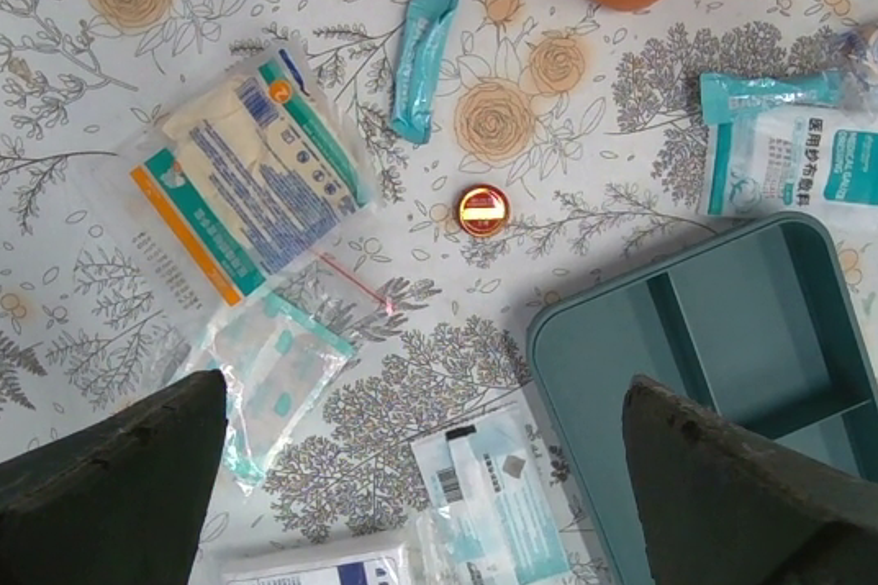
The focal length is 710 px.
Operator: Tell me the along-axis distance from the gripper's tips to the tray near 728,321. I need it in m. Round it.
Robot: Approx. 0.14 metres
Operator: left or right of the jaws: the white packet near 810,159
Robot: Right
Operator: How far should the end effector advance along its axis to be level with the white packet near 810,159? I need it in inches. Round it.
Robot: Approx. 8 inches
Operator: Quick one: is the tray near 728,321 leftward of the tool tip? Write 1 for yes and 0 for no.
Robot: 0
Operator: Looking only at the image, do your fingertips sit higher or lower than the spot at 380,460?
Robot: Higher
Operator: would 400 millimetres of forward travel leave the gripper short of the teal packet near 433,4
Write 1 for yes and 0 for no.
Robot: 0
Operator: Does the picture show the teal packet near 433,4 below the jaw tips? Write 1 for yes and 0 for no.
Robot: 0
